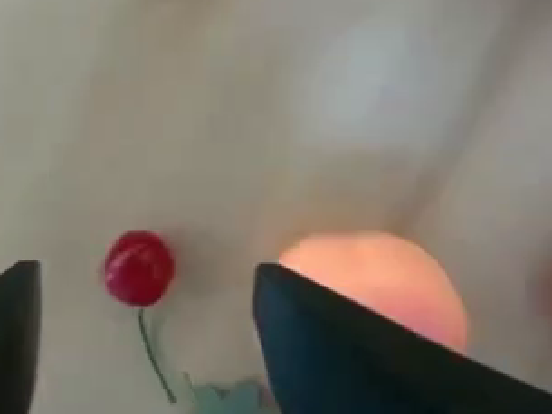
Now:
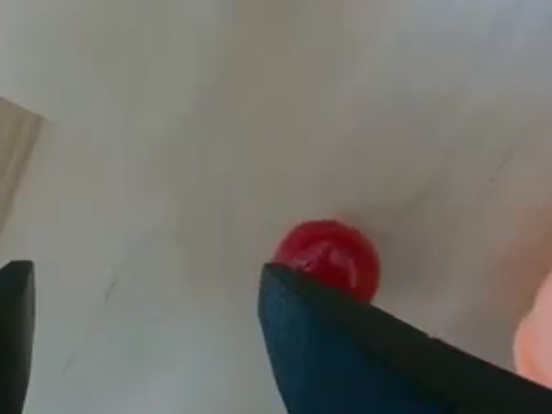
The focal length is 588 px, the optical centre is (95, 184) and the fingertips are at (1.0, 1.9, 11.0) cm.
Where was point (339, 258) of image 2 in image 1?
[149, 257]
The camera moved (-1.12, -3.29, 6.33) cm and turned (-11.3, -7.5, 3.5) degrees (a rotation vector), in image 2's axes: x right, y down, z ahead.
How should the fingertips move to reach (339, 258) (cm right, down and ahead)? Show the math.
Same point in image 1: (149, 257)
Lens distortion: small
Corrected for the turn = (149, 257) rotated by (11.3, 7.5, -3.5) degrees = (229, 135)
Shift in y = 135 - 258 = -123 px
Pixels from centre = 135 - 184 = -49 px
Depth = (focal length × move down - pixels from centre × move ahead) / shift = (588 × (-3.29) - (-49) × 6.33) / (-123) = (-1934.52 - (-310.17)) / (-123) = -1624.35 / (-123) = 13.2 cm
Right of the camera = (x - centre x) × depth / focal length = (339 - 95) × 13.2 / 588 = 5.5 cm
Down from the camera = (y - centre y) × depth / focal length = (258 - 184) × 13.2 / 588 = 1.7 cm
From the fingertips = (right, down, depth) - fingertips = (5.5, 1.7, 13.2) - (1.0, 1.9, 11.0) = (4.5, -0.2, 2.2) cm
Between the fingers? no
